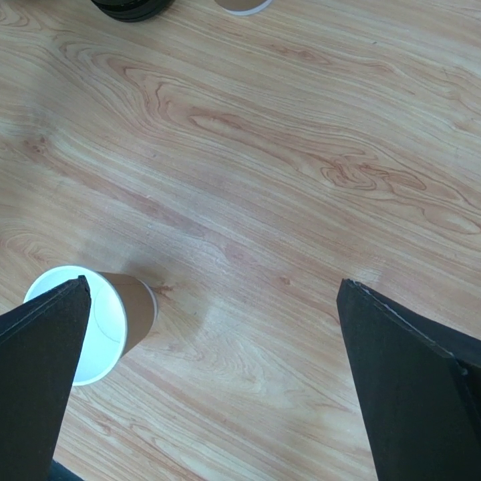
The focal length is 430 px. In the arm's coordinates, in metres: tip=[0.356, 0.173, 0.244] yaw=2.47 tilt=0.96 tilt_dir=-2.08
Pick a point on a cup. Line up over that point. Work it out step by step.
Cup: at (122, 312)
Spot straight below the gripper: (277, 274)
Gap right in the picture ≈ -0.100 m
Gap up in the picture ≈ -0.025 m
Picture right, in the arm's axes = (cos(yaw), sin(yaw)) = (cos(2.47), sin(2.47)) = (-0.783, 0.622)
Picture up, in the arm's axes = (-sin(yaw), cos(yaw)) = (-0.622, -0.783)
Move = gap right × picture right + gap up × picture up = -0.100 × (-0.783, 0.622) + (-0.025) × (-0.622, -0.783) = (0.094, -0.043) m
Target = tip + move = (0.356, 0.173) + (0.094, -0.043) = (0.450, 0.130) m
Length of the move = √(0.094² + (-0.043)²) = 0.103 m
Lined up before moving (within 0.02 m)? 0.103 ≥ 0.02, so no
